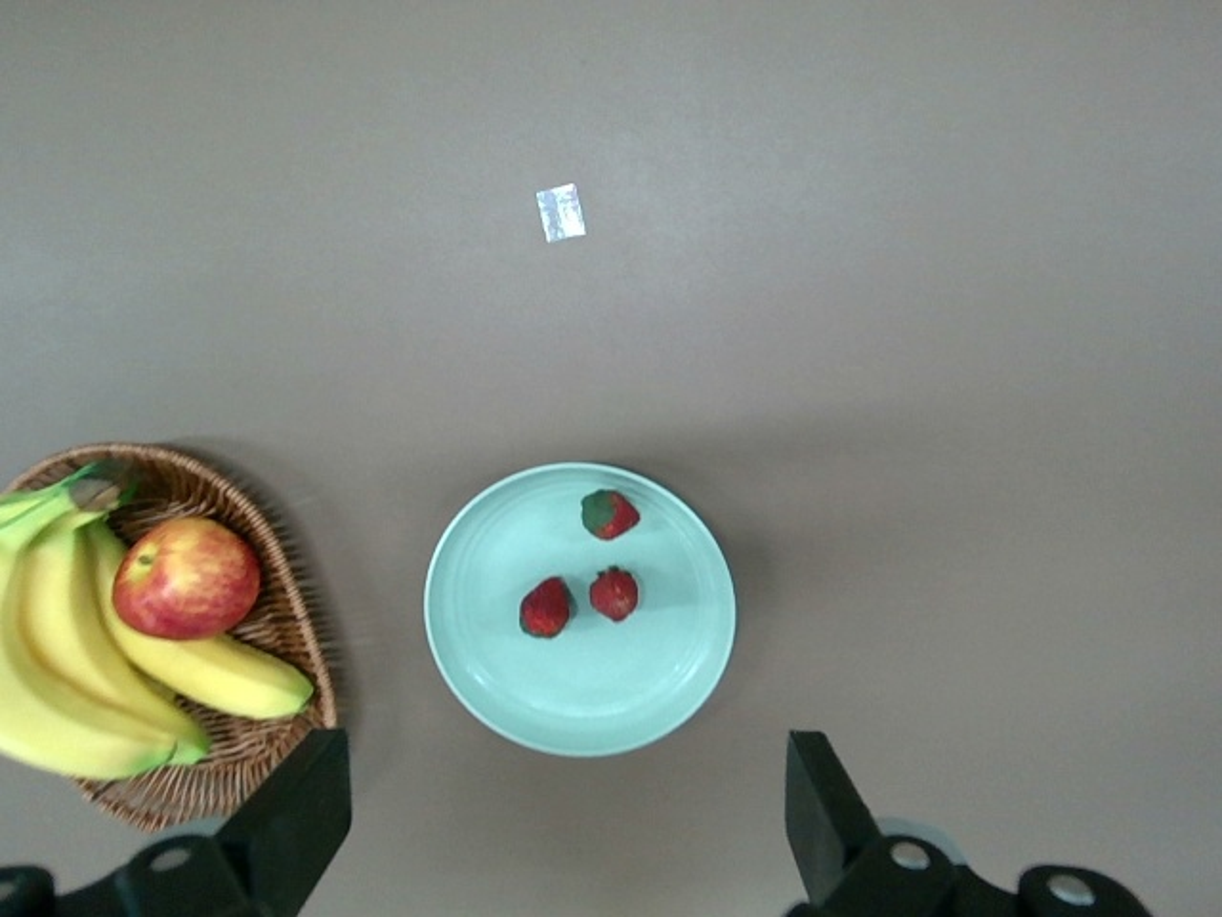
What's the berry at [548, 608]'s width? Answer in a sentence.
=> The true width of the berry at [548, 608] is 1.5 inches.
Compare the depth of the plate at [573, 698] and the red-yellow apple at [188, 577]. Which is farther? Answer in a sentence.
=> Of the plate at [573, 698] and the red-yellow apple at [188, 577], the more remote from the camera is the plate.
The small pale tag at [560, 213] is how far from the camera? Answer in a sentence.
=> The estimated depth of the small pale tag at [560, 213] from the camera is 17.4 inches.
